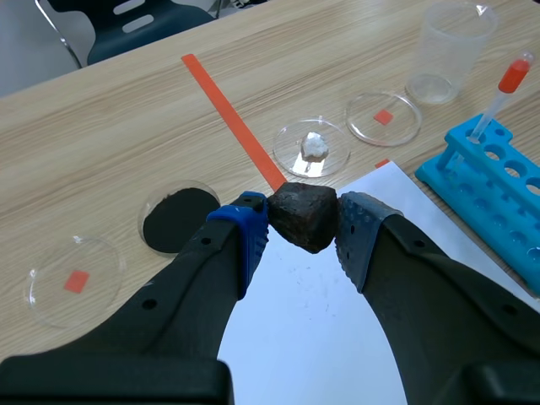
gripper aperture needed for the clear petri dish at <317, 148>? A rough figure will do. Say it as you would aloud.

ninety-one millimetres

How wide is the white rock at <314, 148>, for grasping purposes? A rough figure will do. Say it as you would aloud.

thirty-one millimetres

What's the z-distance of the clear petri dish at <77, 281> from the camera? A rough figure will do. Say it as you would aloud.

three hundred twenty-five millimetres

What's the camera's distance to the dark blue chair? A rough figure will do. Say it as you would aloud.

one thousand eighty-six millimetres

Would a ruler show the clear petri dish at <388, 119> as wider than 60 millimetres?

yes

